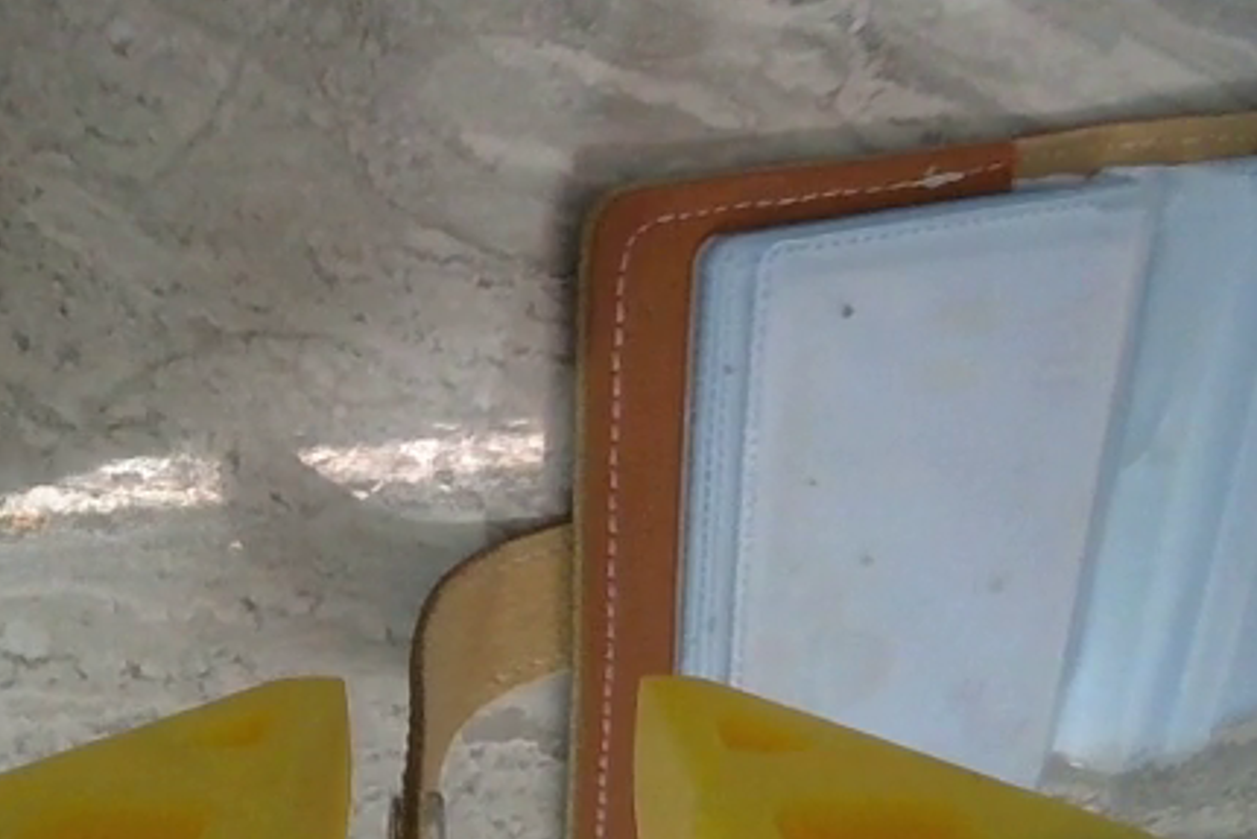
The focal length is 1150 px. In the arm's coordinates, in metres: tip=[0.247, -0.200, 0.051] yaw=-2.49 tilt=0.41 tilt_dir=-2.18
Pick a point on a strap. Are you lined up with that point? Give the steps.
Strap: pixel (489, 615)
Spot straight below the gripper: (356, 519)
Offset right in the picture ≈ 0.015 m
Offset up in the picture ≈ -0.014 m
Picture right, in the arm's axes = (cos(yaw), sin(yaw)) = (cos(-2.49), sin(-2.49)) = (-0.795, -0.606)
Picture up, in the arm's axes = (-sin(yaw), cos(yaw)) = (0.606, -0.795)
Move = offset right · picture right + offset up · picture up = 0.015 · (-0.795, -0.606) + (-0.014) · (0.606, -0.795) = (-0.020, 0.002) m
New position = tip + move = (0.247, -0.200) + (-0.020, 0.002) = (0.227, -0.198) m
Length of the move = √((-0.020)² + 0.002²) = 0.02010 m
Lined up (within 0.02 m)? 0.02010 ≥ 0.02, so no
